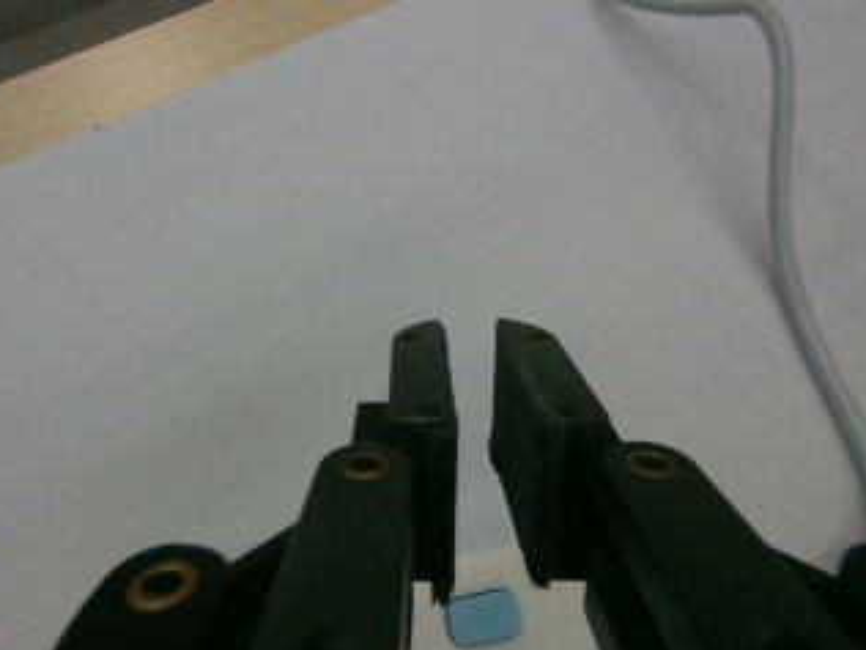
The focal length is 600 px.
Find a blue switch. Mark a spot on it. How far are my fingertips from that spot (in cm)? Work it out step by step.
Where the fingertips would meet: at (472, 368), depth ~ 11.4 cm
Blue switch: at (483, 618), depth ~ 14.9 cm
Forward = object depth - fingertip depth = 14.9 - 11.4 = 3.5 cm
Right of the fingertips ~ 0.6 cm
Down from the fingertips ~ 6.5 cm
Straight-line distance = sqrt(forward**2 + right**2 + down**2) = sqrt(3.5**2 + 0.6**2 + 6.5**2) = 7.4 cm
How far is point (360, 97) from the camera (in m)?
0.294
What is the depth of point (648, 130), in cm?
27.4
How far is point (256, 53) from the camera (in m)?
0.350
